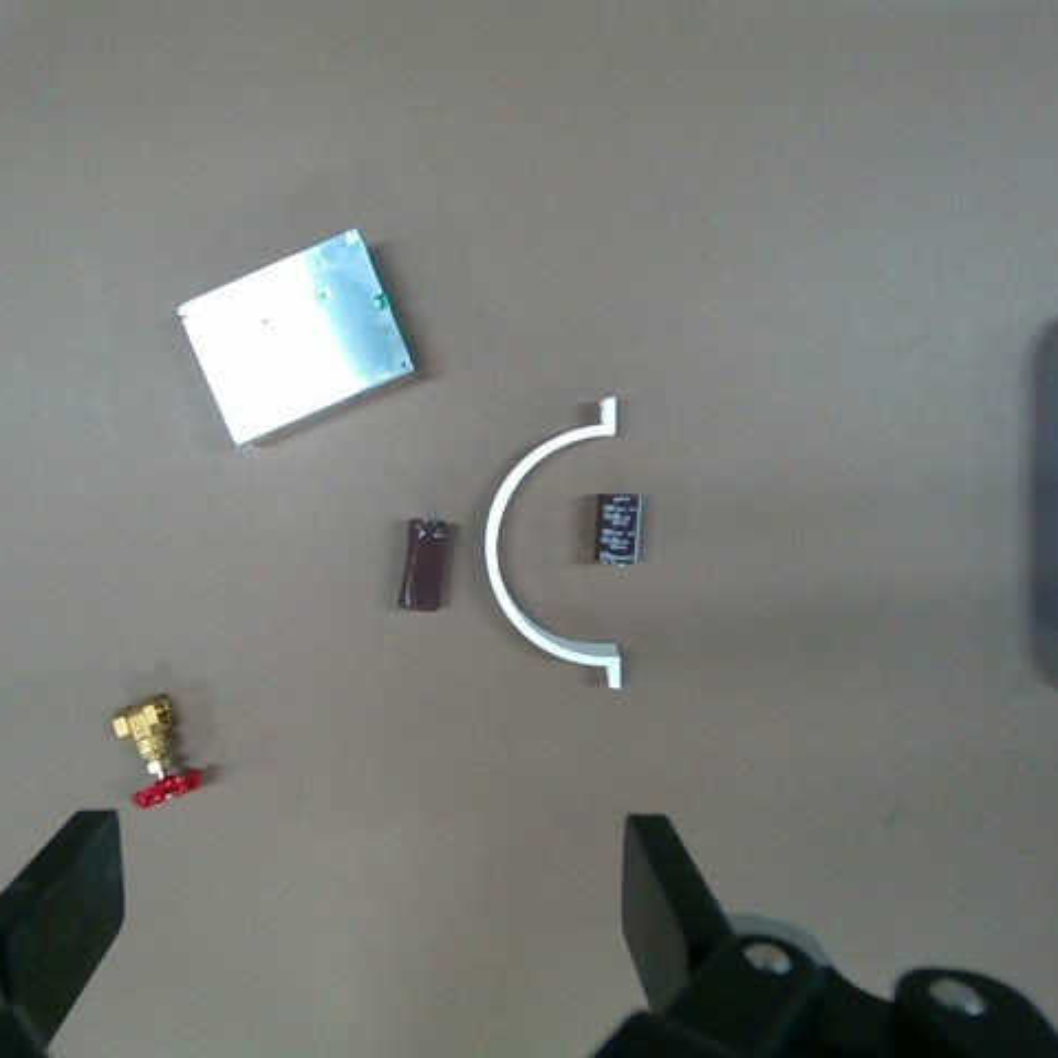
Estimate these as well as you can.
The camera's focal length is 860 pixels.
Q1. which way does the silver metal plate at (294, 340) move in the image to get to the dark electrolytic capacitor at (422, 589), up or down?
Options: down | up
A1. down

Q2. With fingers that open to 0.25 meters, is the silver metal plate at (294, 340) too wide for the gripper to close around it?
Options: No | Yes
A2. No

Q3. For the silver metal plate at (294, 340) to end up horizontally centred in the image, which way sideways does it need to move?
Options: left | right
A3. right

